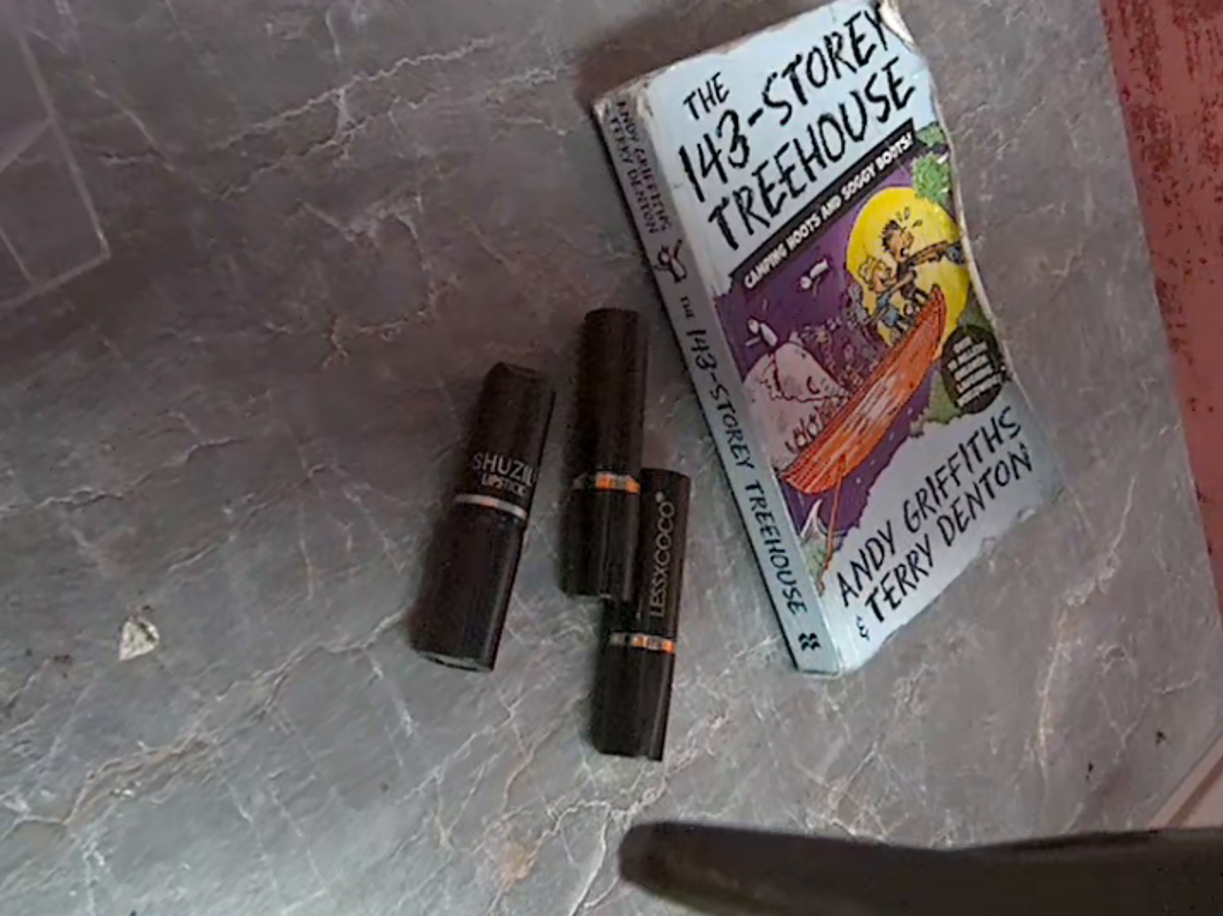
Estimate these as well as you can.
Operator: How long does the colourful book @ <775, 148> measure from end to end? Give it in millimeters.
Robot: Looks like 194 mm.
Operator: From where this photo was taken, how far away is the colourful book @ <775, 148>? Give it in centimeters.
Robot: Somewhere near 38.6 cm.
